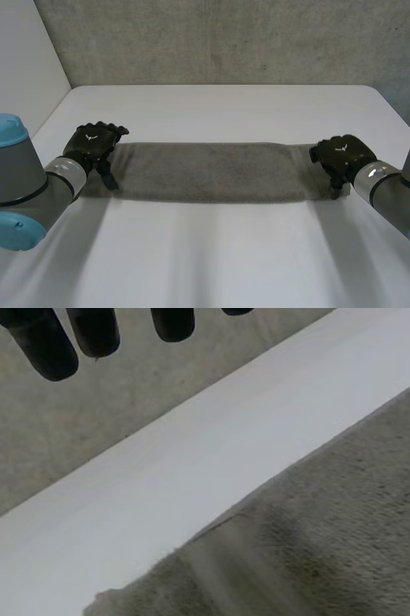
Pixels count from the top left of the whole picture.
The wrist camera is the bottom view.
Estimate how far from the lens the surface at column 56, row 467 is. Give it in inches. about 25.2 inches
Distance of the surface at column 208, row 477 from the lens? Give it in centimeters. about 41.7 centimeters
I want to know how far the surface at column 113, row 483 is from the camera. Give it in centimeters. about 51.9 centimeters
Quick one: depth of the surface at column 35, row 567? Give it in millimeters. about 436 millimeters
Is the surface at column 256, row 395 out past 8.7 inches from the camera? yep
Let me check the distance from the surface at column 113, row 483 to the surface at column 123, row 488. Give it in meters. about 0.030 meters
